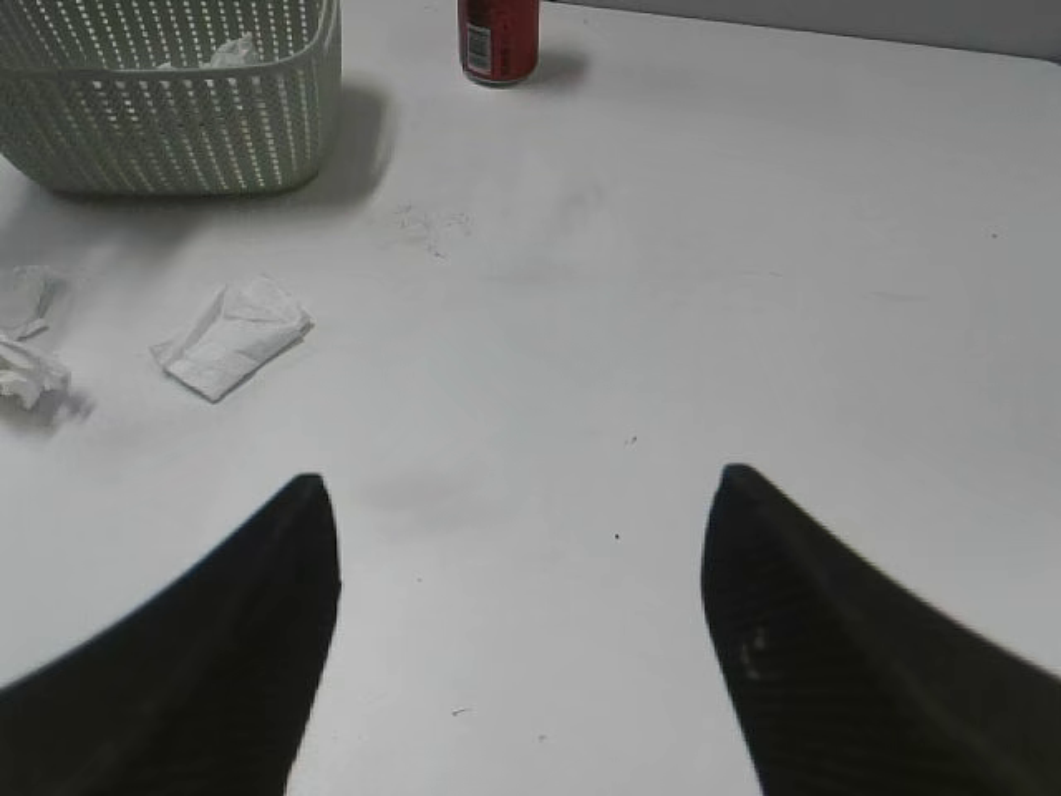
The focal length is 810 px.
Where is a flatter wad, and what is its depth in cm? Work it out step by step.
Pixel: (234, 337)
Endpoints: (175, 379), (287, 296)
Span in pixels = √((287 - 175)² + (379 - 296)²) = 139 px
Actual span ≈ 6.8 cm
Depth = focal length × actual span / span in pixels = 810 × 6.8 / 139 = 39.6 cm
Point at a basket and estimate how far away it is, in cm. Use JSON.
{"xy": [184, 116], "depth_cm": 42.7}
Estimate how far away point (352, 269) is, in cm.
45.3
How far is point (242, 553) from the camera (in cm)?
9.3
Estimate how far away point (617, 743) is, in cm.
30.4
